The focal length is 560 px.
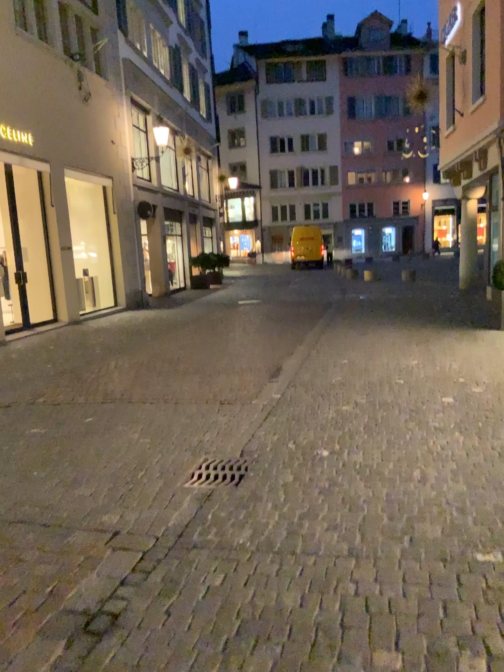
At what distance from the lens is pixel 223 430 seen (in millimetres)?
4422

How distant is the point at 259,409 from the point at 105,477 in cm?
171

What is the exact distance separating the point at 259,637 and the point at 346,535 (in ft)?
2.59

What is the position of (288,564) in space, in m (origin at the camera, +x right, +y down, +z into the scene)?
(0.17, 1.03, 2.44)

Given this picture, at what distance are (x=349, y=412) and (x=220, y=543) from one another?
2.21m

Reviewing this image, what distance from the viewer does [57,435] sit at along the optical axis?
4391mm

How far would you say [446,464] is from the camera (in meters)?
3.39

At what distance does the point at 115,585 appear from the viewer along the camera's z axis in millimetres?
2383

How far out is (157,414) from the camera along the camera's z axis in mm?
4883

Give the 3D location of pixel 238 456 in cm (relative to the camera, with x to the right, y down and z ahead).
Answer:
(-8, 88, 382)

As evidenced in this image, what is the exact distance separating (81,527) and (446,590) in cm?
181

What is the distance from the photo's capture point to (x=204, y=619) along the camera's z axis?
2.11 m

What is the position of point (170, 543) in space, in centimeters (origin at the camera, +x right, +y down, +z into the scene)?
(-39, 104, 270)

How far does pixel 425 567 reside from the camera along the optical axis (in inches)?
91.7

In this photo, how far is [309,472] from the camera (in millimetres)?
3449

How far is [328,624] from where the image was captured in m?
2.03

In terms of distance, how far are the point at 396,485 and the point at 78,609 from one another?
1784 mm
